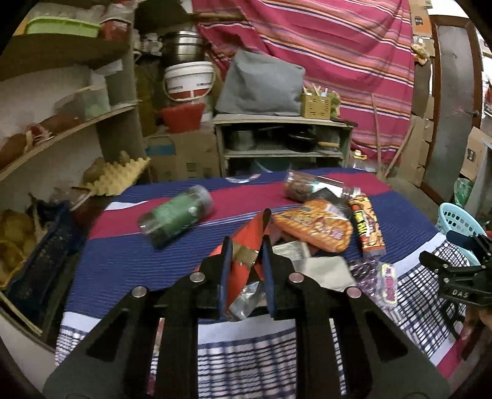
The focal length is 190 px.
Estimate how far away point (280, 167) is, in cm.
116.1
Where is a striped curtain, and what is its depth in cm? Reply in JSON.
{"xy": [338, 61], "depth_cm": 99.8}
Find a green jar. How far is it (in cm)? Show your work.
Pixel: (175, 216)
Edge pixels: (167, 201), (188, 230)
Size in the image = √((188 − 167)² + (230 − 201)²) = 36 px
Actual size ≈ 5.8 cm
Depth = focal length × actual size ÷ size in the image = 190 × 5.8 ÷ 36 = 30.6 cm
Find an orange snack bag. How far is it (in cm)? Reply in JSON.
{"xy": [314, 228], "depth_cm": 24.9}
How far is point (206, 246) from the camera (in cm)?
28.5
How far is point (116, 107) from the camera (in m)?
0.592
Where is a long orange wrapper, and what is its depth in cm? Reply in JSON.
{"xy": [368, 228], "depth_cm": 24.0}
